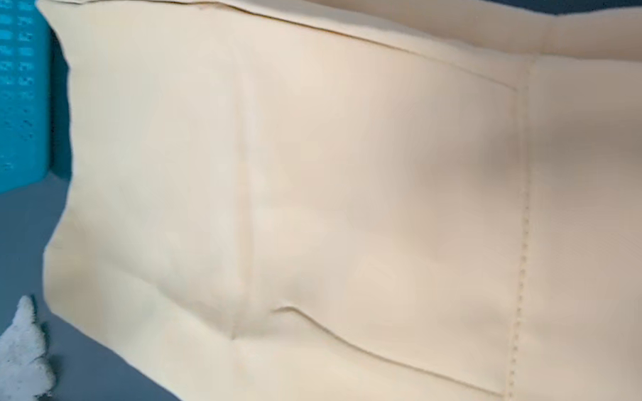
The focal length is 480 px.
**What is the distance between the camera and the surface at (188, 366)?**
Looks like 28.2cm.

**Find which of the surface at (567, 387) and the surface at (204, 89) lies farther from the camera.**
It would be the surface at (204, 89).

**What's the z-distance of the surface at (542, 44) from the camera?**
Depth: 12.9cm.

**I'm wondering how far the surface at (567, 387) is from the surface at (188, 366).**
Roughly 21.1cm.

